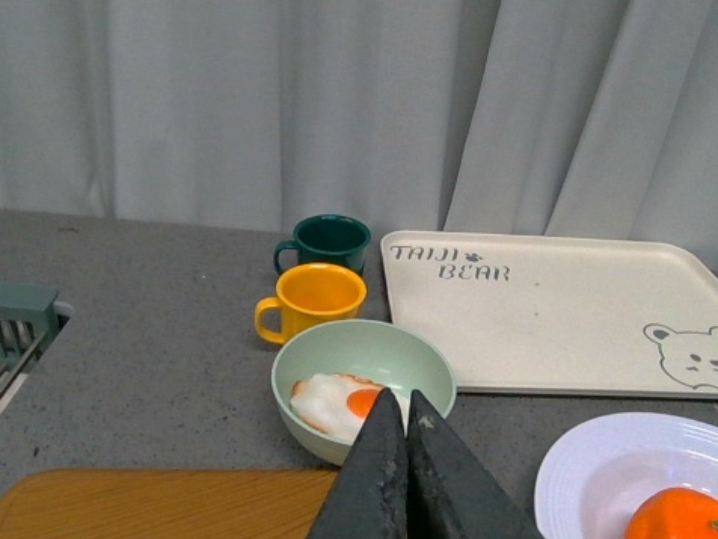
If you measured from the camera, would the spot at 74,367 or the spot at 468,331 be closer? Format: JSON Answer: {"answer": "spot at 74,367"}
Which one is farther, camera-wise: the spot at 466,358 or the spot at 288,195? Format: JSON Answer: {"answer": "spot at 288,195"}
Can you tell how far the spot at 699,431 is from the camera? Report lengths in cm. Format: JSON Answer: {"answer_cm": 45.0}
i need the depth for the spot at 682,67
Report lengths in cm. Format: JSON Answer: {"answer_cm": 62.0}
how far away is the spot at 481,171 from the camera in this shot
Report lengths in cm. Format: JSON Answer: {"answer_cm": 68.3}
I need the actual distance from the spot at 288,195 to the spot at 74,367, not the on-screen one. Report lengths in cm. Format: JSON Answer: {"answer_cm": 32.2}
